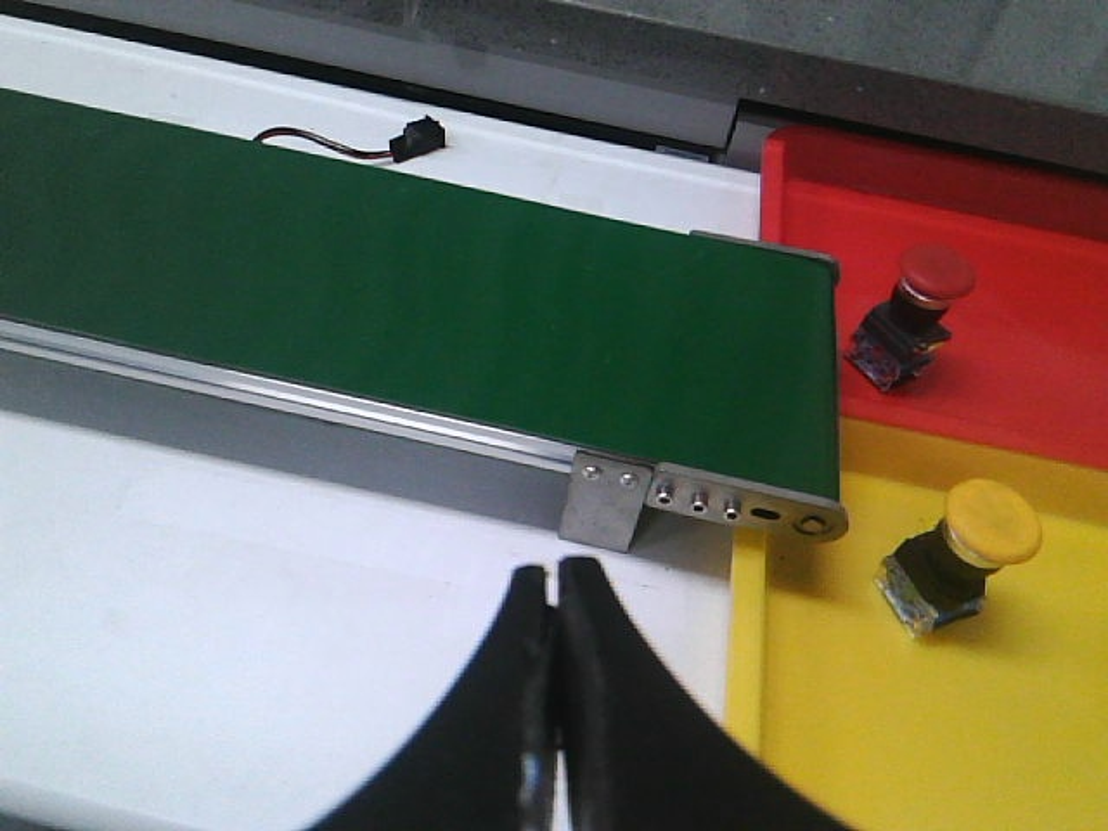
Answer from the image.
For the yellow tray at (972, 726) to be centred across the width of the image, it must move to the left.
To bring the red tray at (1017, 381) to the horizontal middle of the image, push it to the left.
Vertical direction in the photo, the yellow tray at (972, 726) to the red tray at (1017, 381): up.
